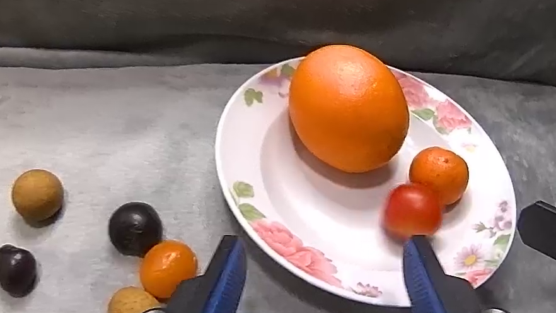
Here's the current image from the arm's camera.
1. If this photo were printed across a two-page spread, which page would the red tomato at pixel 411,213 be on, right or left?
right
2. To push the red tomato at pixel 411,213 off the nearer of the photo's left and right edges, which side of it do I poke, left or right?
left
